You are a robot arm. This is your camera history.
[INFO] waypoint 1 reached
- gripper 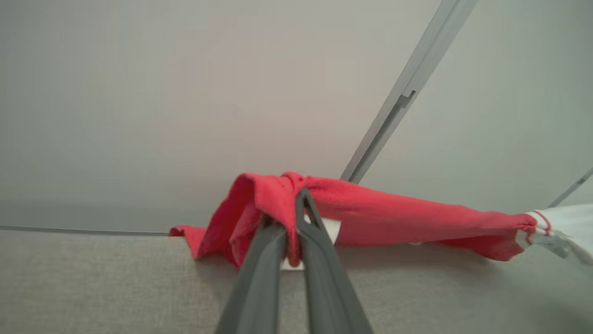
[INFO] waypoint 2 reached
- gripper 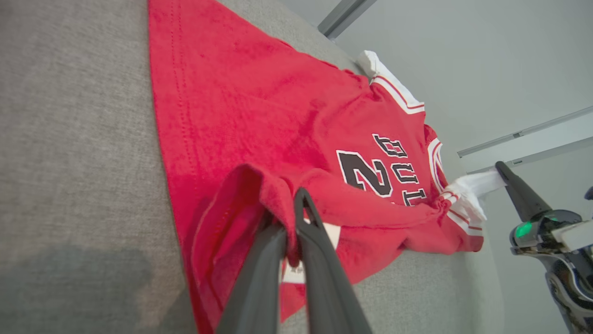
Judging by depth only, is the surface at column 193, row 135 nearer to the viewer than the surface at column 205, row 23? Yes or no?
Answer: Yes.
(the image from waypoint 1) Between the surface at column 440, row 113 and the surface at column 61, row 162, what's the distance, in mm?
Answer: 735
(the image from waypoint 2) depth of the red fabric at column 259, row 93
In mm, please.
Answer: 169
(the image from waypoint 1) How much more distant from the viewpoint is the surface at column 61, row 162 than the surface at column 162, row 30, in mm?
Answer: 61
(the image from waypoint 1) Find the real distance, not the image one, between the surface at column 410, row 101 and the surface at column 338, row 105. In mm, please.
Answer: 170
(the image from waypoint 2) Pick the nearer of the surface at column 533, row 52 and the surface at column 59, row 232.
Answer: surface at column 59, row 232
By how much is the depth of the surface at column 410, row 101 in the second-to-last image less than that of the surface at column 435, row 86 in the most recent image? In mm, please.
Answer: 306
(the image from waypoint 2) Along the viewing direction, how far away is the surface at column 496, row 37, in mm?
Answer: 591
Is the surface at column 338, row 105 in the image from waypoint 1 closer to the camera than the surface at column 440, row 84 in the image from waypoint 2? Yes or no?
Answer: Yes.
